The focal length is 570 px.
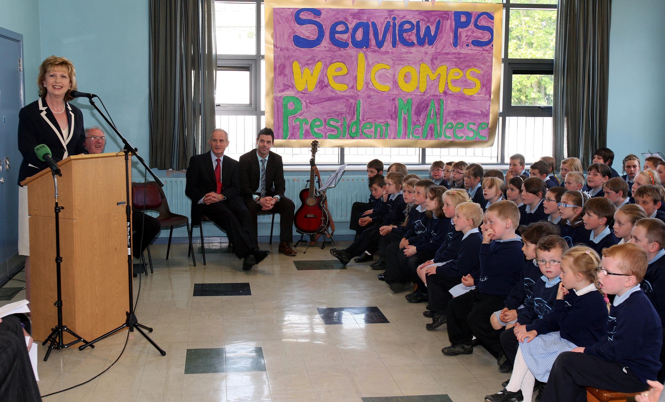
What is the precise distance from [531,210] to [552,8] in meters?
3.58

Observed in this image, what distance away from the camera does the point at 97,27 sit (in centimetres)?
593

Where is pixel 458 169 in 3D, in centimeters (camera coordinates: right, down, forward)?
(120, -30, 537)

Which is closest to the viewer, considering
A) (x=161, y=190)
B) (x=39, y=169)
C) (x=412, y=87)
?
(x=39, y=169)

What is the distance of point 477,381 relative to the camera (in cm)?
283

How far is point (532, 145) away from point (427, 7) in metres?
2.14

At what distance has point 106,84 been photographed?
19.7 feet

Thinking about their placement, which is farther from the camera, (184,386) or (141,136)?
(141,136)

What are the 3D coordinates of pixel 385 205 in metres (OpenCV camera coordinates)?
(0.50, 0.04, 5.38)

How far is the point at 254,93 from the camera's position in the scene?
6.45 metres

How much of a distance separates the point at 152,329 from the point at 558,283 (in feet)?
7.50

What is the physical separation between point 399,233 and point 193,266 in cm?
189

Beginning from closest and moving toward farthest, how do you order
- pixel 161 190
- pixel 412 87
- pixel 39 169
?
pixel 39 169 → pixel 161 190 → pixel 412 87

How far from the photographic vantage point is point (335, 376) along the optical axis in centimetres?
286

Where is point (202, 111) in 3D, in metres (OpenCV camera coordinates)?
(-1.42, -0.97, 6.15)

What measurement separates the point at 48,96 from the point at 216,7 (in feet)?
11.2

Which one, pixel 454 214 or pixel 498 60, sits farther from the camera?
pixel 498 60

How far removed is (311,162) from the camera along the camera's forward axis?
596 centimetres

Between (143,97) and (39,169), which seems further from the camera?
(143,97)

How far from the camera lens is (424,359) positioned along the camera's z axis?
3102mm

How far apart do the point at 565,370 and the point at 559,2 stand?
5.56 metres

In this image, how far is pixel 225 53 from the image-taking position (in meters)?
6.38

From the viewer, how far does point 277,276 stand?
486 cm
